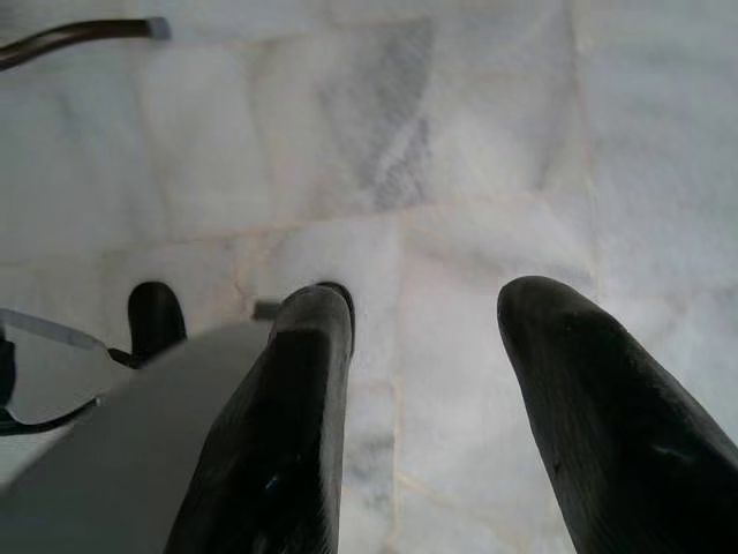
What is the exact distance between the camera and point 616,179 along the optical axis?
611 mm

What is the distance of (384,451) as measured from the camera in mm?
641

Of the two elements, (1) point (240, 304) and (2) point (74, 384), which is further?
(1) point (240, 304)

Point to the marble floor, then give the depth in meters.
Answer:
(460, 139), 0.616 meters

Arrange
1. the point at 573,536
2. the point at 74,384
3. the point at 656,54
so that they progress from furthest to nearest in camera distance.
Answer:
1. the point at 656,54
2. the point at 74,384
3. the point at 573,536

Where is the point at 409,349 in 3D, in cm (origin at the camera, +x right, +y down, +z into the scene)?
(5.5, 10.5, 62.9)

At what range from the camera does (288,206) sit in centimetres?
62.9

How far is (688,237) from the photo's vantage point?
61.1 cm

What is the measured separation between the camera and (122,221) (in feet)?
2.098

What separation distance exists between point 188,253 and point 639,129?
62.8cm

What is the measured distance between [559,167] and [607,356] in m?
0.607

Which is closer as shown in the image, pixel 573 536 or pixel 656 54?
pixel 573 536

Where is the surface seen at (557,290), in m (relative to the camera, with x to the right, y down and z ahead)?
(0.037, 0.004, 0.091)

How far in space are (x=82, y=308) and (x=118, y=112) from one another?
277 mm

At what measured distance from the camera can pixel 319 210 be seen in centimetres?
62.7

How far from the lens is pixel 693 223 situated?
610mm

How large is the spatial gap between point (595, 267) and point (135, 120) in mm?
655

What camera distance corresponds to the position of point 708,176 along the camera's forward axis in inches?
23.92
